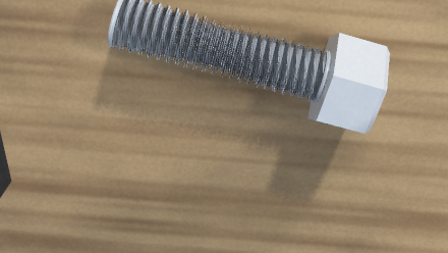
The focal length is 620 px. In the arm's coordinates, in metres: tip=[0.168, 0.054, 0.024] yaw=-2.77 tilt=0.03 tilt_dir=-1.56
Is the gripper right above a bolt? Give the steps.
Bolt: pixel (317, 76)
Going straight down, the gripper lands at: (253, 65)
Offset right in the image ≈ 0.014 m
Offset up in the image ≈ 0.004 m
Image right, in the arm's axes = (cos(yaw), sin(yaw)) = (cos(-2.77), sin(-2.77)) = (-0.932, -0.363)
Image up, in the arm's axes = (-sin(yaw), cos(yaw)) = (0.363, -0.932)
Move = offset right · image right + offset up · image up = 0.014 · (-0.932, -0.363) + 0.004 · (0.363, -0.932) = (-0.012, -0.009) m
New position = tip + move = (0.168, 0.054) + (-0.012, -0.009) = (0.156, 0.045) m
Length of the move = √((-0.012)² + (-0.009)²) = 0.015 m
Lined up (within 0.02 m)? 0.015 < 0.02, so yes
